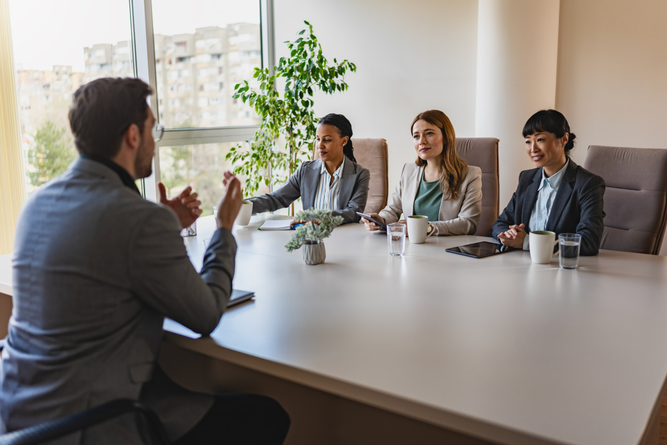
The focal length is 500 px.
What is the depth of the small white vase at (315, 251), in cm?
171.7
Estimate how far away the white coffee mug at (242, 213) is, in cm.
241.8
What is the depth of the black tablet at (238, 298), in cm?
135.0
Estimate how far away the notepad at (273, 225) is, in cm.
238.5
